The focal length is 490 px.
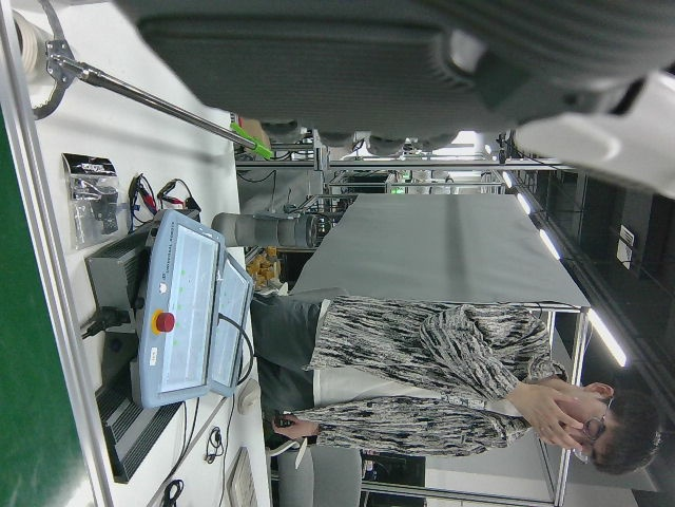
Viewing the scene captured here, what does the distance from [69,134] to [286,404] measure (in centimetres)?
95.1

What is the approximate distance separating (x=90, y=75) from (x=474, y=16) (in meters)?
0.63

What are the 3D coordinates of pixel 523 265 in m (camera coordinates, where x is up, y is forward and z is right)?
(-0.054, 1.858, 0.703)

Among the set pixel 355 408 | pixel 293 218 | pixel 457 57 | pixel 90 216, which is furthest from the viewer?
pixel 355 408

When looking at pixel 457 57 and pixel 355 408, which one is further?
pixel 355 408

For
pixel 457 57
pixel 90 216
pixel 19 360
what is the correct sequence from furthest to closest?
1. pixel 90 216
2. pixel 19 360
3. pixel 457 57

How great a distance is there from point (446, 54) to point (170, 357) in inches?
29.63

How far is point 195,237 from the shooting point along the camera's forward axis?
80.7cm

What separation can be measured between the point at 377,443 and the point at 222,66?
1366mm

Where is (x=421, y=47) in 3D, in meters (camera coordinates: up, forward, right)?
(0.032, 0.076, 0.013)

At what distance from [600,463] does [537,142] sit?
1237 mm

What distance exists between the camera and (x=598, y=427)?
3.581 feet

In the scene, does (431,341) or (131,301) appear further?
(431,341)

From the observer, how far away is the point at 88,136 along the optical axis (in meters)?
0.69

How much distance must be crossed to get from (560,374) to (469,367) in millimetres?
256

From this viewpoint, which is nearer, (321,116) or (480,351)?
(321,116)

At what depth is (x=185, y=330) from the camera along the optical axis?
0.79 metres

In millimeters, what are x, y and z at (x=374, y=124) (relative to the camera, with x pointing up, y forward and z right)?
(25, 97, 7)

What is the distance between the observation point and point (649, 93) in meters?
0.09

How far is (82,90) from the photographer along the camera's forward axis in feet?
2.24

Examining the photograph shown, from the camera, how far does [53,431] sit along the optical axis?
301mm

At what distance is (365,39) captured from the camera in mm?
76

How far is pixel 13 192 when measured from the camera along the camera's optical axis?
1.061 ft
